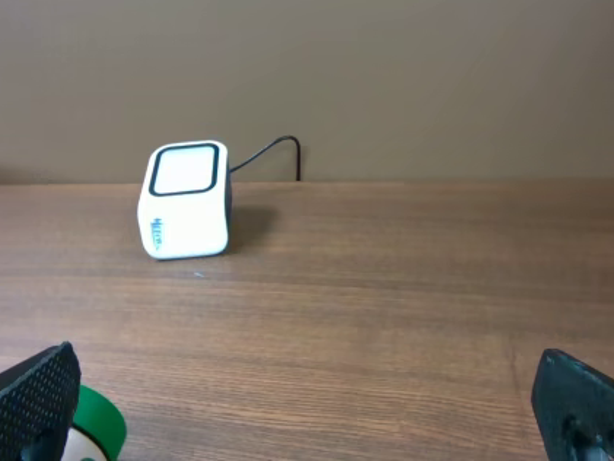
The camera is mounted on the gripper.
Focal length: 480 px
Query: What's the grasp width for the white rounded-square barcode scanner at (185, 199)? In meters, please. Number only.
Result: 0.092
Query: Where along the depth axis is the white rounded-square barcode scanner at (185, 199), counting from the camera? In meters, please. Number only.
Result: 0.482
